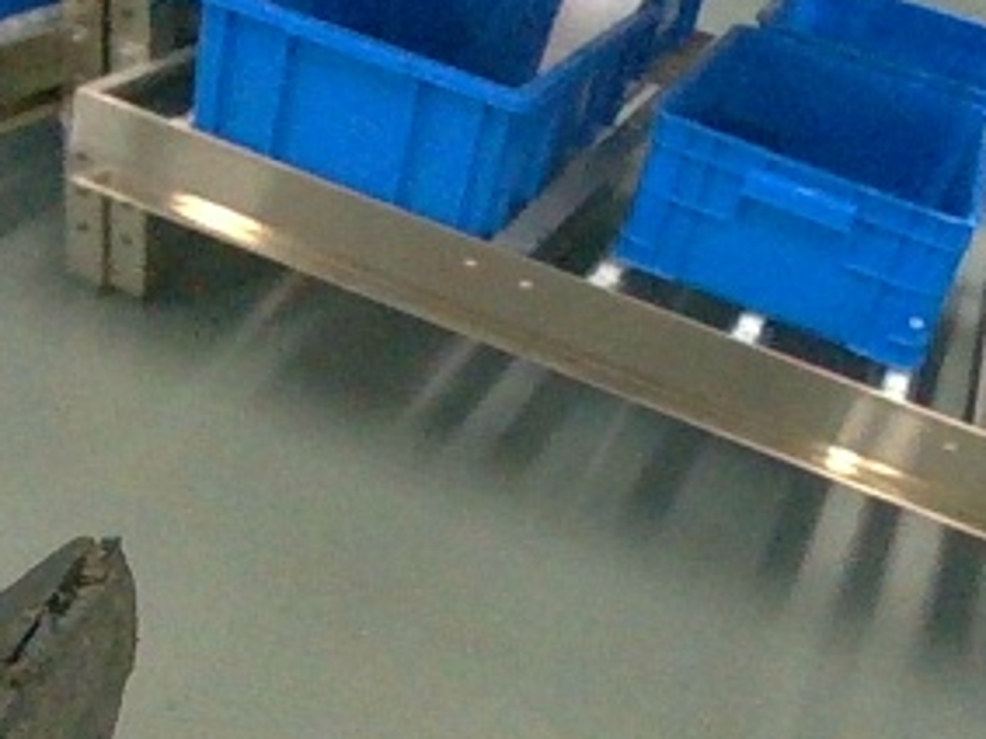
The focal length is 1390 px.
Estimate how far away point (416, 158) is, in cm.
128.5
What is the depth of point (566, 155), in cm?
147.7
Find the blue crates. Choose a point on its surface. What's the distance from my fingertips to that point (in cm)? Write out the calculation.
Where the fingertips would meet: pixel (703, 589), depth ≈ 10.1 cm
Blue crates: pixel (813, 193), depth ≈ 126.2 cm
Ahead = object depth − fingertip depth = 126.2 − 10.1 = 116.1 cm
Right of the fingertips ≈ 20.2 cm
Down from the fingertips ≈ -9.7 cm
Straight-line distance = √(ahead² + right² + down²) = √(116.1² + 20.2² + (-9.7)²) = 118.2 cm
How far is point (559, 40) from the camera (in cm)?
162.3
